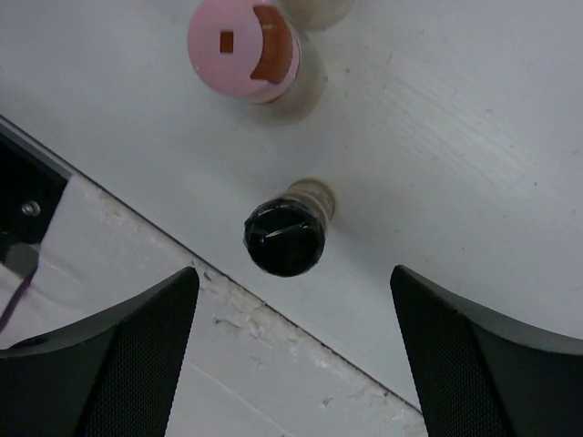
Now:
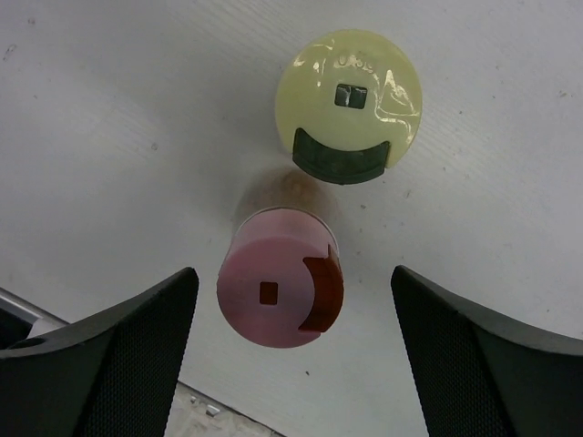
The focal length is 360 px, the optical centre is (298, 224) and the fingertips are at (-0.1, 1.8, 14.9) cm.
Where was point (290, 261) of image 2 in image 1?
[243, 11]
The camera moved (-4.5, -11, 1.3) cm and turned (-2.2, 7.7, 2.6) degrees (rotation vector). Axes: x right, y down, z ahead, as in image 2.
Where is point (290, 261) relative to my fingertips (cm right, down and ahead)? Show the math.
In image 1: (243, 11)
Lens distortion: small
With the camera's turn undone = (243, 11) rotated by (2.2, -7.7, -2.6) degrees = (179, -12)
Parallax in y = -12 − 261 = -273 px
Pixels from centre = -12 − 224 = -236 px
Depth = (focal length × move down − pixels from centre × move ahead) / parallax = (360 × (-11) − (-236) × 1.3) / (-273) = (-3960 − (-306.8)) / (-273) = -3653.2 / (-273) = 13.4 cm
Right of the camera = (x − centre x) × depth / focal length = (290 − 298) × 13.4 / 360 = -0.3 cm
Down from the camera = (y − centre y) × depth / focal length = (261 − 224) × 13.4 / 360 = 1.4 cm
Offset = (right, down, depth) − fingertips = (-0.3, 1.4, 13.4) − (-0.1, 1.8, 14.9) = (-0.2, -0.4, -1.5) cm
Would closing now pinch that exact spot? maybe
